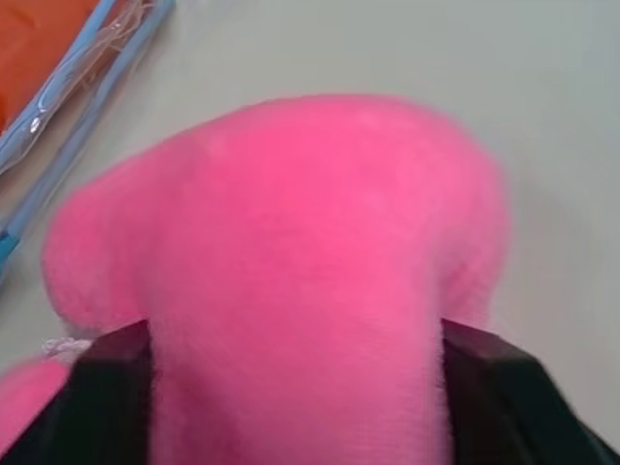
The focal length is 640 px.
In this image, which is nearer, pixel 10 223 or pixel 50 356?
pixel 50 356

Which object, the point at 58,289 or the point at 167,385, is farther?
the point at 58,289

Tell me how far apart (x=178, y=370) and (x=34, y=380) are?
0.031 metres

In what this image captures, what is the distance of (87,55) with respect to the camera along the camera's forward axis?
0.180 m

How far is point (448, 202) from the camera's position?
0.322 feet

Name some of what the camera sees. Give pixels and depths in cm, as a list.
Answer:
- fluffy pink pom-pom charm (280, 333): 7.9 cm

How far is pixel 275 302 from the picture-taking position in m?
0.080

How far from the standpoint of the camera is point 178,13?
220 mm

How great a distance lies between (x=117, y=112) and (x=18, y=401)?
0.118 m

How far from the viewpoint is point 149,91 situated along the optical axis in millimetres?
197

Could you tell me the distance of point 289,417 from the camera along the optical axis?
75mm

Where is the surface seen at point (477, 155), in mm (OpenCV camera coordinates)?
(27, -12, 109)

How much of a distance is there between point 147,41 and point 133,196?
0.368ft

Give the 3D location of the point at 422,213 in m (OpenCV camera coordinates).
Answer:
(0.015, -0.002, 0.092)

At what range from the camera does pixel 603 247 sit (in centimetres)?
14.5

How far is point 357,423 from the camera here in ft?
0.244

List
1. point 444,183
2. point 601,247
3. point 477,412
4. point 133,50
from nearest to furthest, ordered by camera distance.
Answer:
point 477,412
point 444,183
point 601,247
point 133,50
